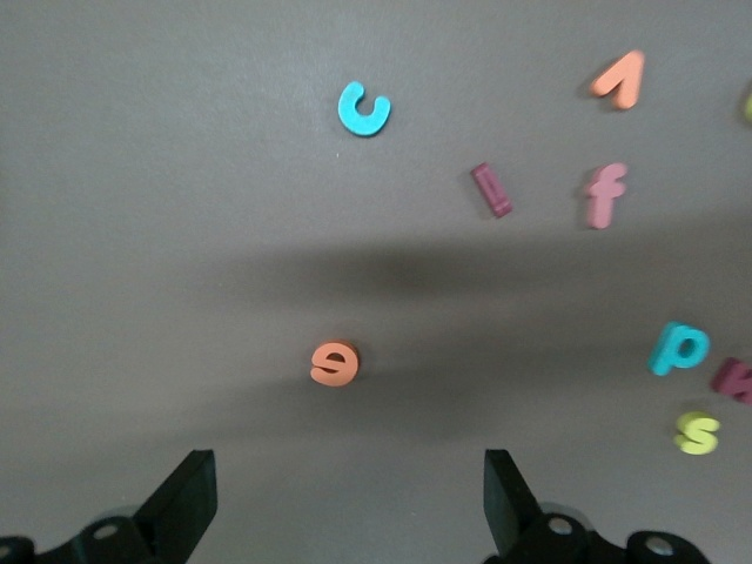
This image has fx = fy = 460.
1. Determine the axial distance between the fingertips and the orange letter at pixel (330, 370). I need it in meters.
0.090 m from the fingertips.
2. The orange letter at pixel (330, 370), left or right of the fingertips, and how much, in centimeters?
Approximately 1.7 cm left.
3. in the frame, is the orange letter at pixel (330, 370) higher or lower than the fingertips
The orange letter at pixel (330, 370) is higher in the frame.
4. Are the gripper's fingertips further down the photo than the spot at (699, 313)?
Yes.
